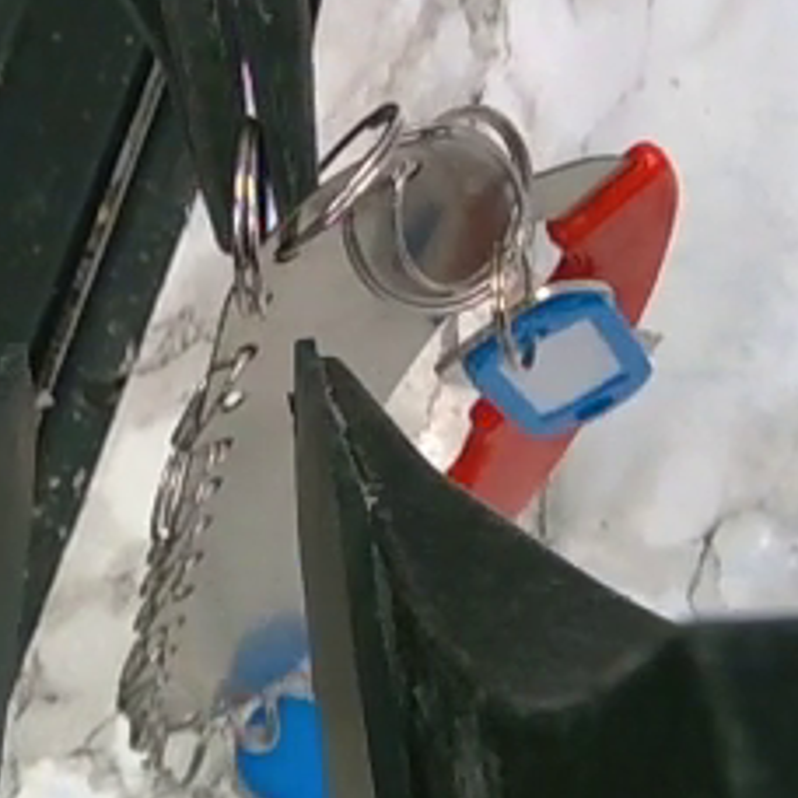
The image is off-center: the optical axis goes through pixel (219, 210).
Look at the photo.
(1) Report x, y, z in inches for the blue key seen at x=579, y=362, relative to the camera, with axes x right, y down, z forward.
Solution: (1.9, 0.8, 7.3)
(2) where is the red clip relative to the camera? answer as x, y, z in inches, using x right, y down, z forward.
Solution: (2.2, 0.1, 7.6)
